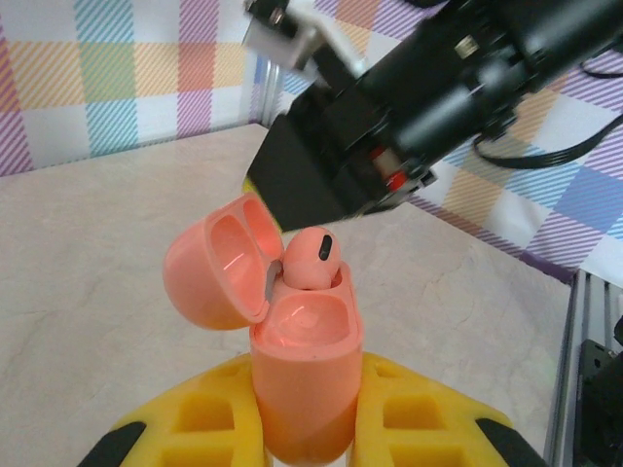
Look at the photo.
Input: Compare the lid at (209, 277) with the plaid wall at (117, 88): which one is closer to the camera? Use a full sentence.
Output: Of the plaid wall at (117, 88) and the lid at (209, 277), the one nearer the lens is the lid.
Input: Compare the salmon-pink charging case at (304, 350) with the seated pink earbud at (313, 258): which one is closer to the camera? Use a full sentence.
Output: Of the seated pink earbud at (313, 258) and the salmon-pink charging case at (304, 350), the one nearer the lens is the salmon-pink charging case.
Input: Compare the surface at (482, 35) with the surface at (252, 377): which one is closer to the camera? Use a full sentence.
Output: Of the surface at (252, 377) and the surface at (482, 35), the one nearer the lens is the surface at (252, 377).
